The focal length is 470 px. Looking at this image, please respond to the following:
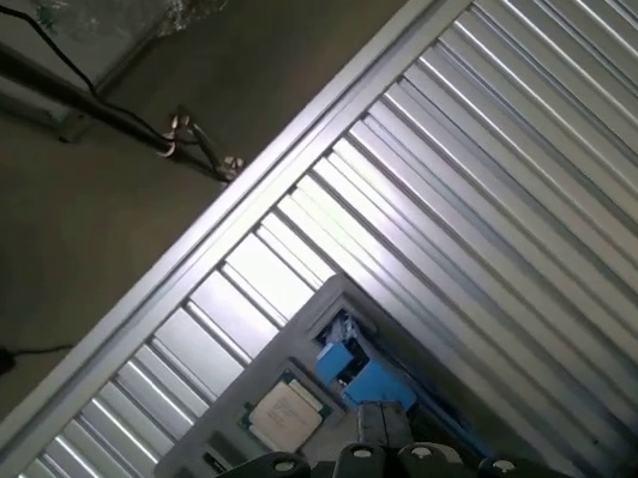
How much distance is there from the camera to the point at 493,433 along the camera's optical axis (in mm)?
344

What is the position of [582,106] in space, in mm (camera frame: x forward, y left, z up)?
(351, -204, 103)

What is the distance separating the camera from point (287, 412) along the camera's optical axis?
0.334 meters

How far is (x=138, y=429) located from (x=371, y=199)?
24.8 centimetres

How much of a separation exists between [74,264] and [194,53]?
0.620 meters

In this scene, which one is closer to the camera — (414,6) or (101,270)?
(414,6)

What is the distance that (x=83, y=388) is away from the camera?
1.205 ft

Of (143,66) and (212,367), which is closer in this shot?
(212,367)

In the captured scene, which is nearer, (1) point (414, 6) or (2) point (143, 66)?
(1) point (414, 6)

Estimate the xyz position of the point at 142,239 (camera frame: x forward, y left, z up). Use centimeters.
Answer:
(121.6, 44.6, 0.0)

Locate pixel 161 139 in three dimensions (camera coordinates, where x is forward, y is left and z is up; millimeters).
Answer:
(518, 170, 108)

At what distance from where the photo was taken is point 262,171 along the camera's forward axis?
36.6 cm

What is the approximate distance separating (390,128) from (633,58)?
19.9 cm

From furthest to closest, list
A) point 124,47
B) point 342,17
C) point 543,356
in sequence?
point 342,17, point 124,47, point 543,356

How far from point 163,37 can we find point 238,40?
19.5 cm

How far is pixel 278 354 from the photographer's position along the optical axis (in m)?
0.352

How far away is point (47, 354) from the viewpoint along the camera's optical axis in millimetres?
1220

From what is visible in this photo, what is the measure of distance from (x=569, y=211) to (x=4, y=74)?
1.304 ft

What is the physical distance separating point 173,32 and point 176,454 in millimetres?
1149

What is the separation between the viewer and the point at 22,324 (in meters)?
1.229

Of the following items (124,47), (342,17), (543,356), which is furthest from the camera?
(342,17)

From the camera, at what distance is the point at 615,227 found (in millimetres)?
344

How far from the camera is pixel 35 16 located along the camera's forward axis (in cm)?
106.4
